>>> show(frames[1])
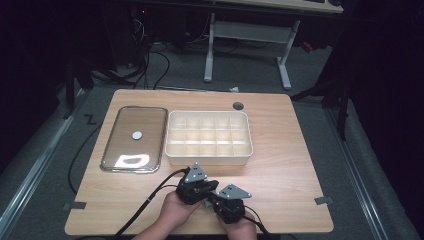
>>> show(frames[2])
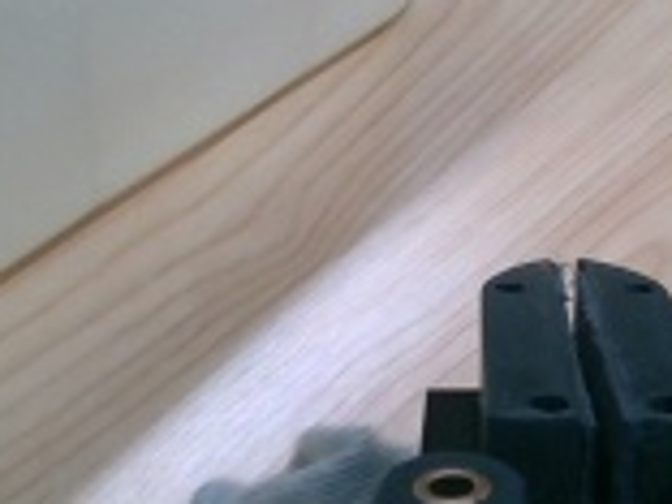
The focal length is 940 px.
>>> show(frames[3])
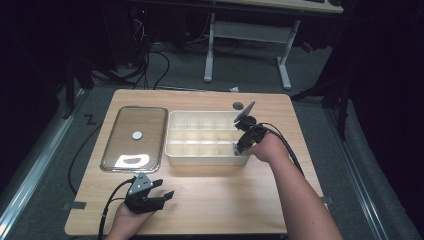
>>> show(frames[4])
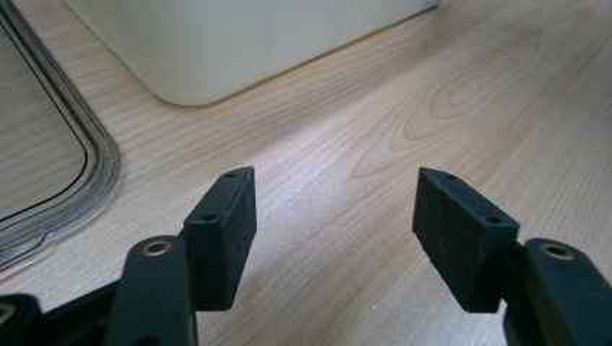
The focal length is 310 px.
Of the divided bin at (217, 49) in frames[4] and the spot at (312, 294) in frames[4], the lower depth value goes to the spot at (312, 294) in frames[4].
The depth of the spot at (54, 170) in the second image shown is 0.166 m.
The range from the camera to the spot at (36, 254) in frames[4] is 0.110 m.
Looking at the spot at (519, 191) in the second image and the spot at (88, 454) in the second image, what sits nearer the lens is the spot at (88, 454) in the second image.
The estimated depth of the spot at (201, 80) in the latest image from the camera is 0.150 m.
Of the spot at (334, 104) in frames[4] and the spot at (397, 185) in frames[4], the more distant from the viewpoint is the spot at (334, 104) in frames[4].
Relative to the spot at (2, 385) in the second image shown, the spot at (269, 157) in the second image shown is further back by 0.039 m.
